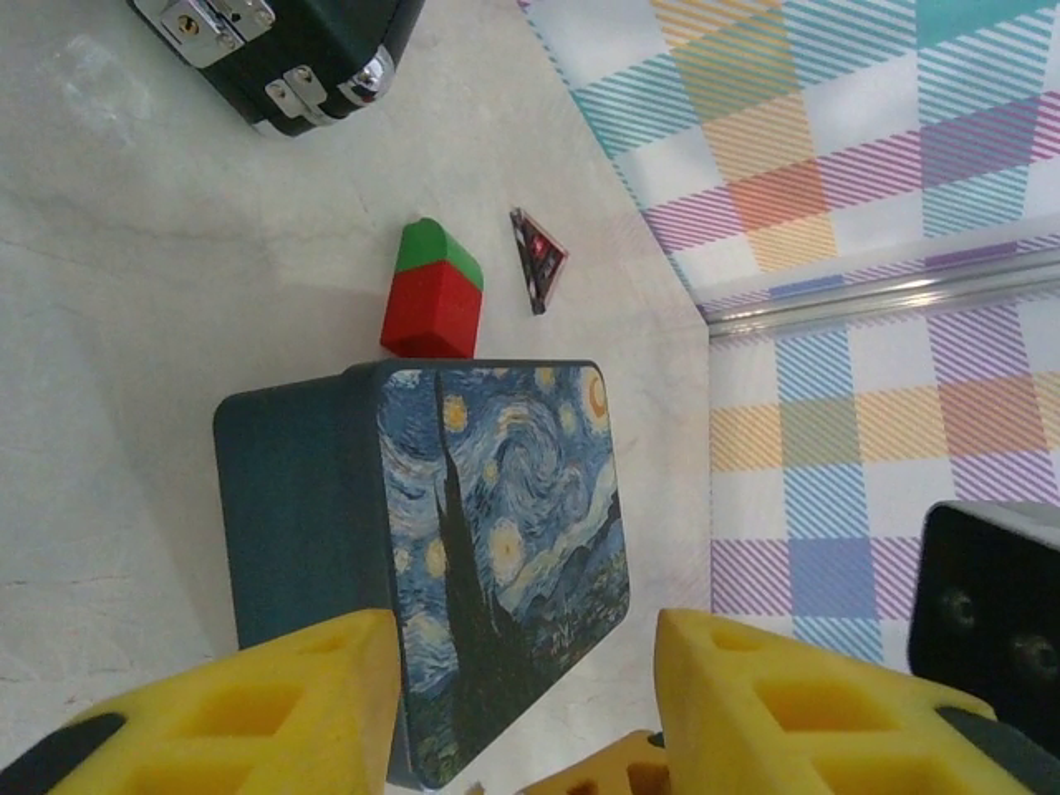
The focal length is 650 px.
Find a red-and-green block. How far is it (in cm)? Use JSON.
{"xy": [436, 289], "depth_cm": 29.5}
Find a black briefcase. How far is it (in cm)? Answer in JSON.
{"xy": [295, 65], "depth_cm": 21.4}
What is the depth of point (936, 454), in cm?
72.3
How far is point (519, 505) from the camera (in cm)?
24.4
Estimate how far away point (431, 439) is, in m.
0.203
